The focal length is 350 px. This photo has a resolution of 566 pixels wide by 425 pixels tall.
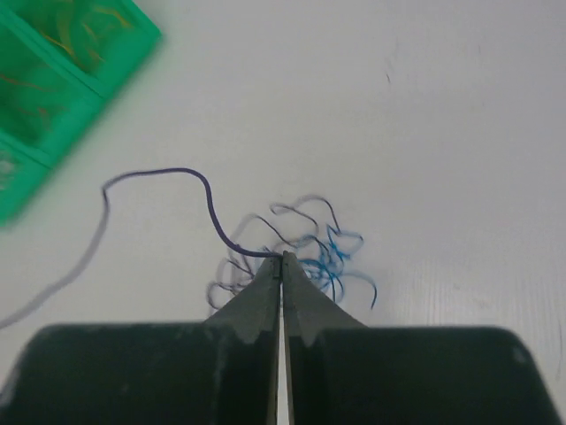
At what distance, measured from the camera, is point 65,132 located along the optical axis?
1.514 feet

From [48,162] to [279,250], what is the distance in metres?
0.34

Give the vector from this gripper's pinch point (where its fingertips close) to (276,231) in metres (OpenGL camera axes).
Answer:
(-0.007, 0.002, -0.241)

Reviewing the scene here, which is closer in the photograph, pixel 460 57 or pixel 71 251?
pixel 460 57

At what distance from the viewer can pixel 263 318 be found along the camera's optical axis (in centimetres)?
8.0

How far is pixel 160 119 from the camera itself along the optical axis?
0.47m

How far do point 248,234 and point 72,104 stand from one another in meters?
0.30

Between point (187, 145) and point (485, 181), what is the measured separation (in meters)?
0.35

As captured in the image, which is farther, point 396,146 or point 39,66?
point 39,66

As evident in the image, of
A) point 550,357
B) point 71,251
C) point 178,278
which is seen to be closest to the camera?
point 550,357

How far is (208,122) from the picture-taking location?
447mm

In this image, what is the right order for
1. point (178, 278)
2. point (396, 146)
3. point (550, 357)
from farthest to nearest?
1. point (178, 278)
2. point (396, 146)
3. point (550, 357)

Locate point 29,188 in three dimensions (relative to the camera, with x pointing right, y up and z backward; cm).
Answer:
(-35.2, 4.0, -47.2)

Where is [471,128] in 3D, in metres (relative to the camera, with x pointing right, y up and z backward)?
(0.199, 0.094, -0.363)

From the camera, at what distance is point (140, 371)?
3.1 centimetres

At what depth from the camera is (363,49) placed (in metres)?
0.41

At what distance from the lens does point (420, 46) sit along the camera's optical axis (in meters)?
0.40

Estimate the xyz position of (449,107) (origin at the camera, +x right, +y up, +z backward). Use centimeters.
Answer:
(18.1, 12.0, -37.4)

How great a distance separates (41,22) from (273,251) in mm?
482

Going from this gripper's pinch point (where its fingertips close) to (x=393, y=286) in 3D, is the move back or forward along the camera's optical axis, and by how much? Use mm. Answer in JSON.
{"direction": "forward", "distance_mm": 201}

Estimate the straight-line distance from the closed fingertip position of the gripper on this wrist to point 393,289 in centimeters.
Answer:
23.6

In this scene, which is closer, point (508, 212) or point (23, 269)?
point (508, 212)

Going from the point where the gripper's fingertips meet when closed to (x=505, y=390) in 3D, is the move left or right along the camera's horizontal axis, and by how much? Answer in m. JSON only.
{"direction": "right", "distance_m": 0.021}

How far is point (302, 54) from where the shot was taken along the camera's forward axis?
43.4 centimetres

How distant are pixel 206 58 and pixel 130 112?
0.429 ft

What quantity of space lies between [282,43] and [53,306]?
1.494 feet

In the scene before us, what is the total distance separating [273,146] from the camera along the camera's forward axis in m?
0.42
